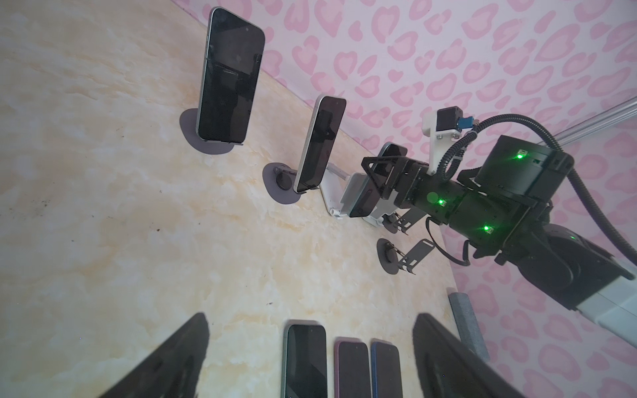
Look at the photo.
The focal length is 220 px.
Which way must the camera pan, left or right, for the dark stand at pixel (186, 126) to arrive at the middle of the frame?
1) left 2) right
Answer: 1)
If a spotlight crossed the photo starting at the left edge, would it light the dark stand at pixel (186, 126) before or after lighting the centre?
1) before 2) after
Answer: 1)
